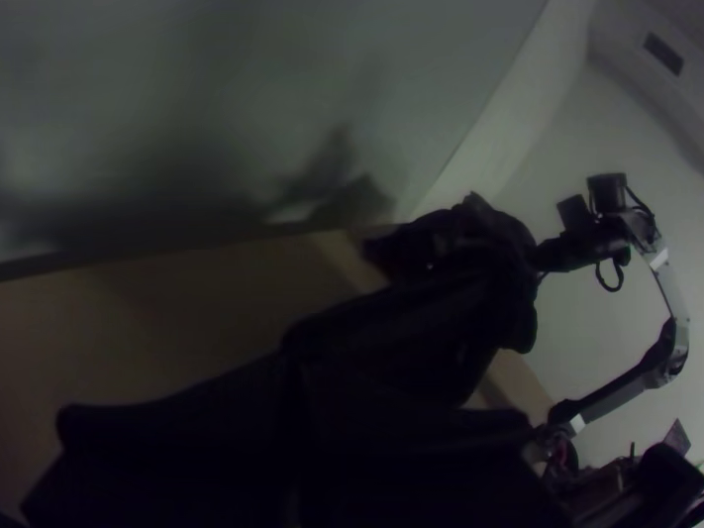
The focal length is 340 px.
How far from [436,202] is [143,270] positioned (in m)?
1.218

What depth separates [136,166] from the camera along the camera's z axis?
18.51 inches

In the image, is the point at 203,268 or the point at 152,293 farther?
the point at 203,268

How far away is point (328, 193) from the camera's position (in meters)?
0.897

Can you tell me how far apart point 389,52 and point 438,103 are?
0.306 metres

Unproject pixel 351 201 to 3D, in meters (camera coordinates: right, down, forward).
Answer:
(0.000, -0.183, 0.996)

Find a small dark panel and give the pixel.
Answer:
(663, 53)

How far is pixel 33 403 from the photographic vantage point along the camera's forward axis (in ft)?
0.760

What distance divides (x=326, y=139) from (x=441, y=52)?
395 mm

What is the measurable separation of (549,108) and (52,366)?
7.240ft

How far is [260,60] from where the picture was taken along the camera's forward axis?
1.583 ft

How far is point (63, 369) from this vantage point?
0.933 feet

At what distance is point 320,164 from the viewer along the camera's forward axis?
2.584 ft

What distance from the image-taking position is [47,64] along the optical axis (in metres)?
0.247

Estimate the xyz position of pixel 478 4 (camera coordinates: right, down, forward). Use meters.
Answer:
(0.375, -0.676, 0.668)

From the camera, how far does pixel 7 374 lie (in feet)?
0.746

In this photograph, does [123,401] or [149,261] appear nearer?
[123,401]

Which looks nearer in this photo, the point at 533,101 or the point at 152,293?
the point at 152,293
